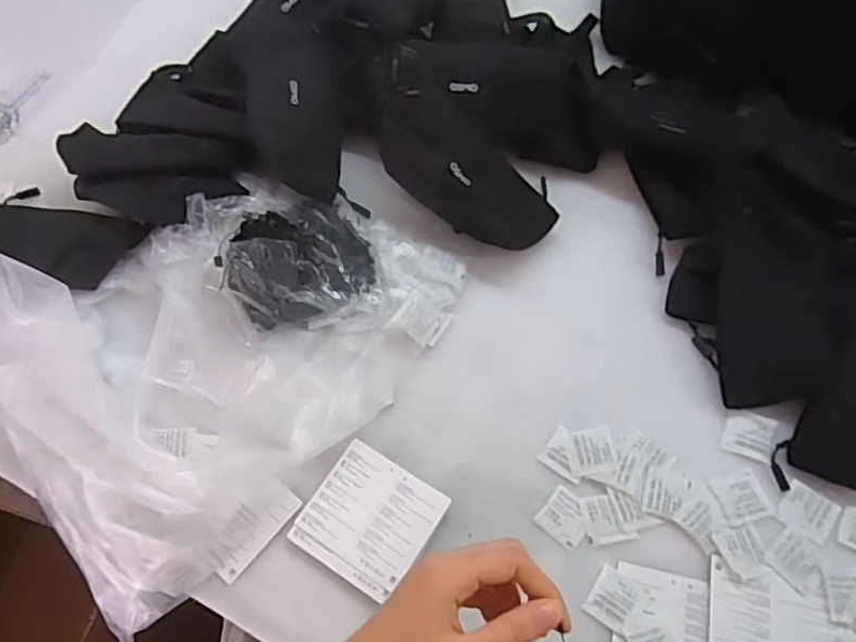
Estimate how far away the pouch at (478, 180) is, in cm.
60.2
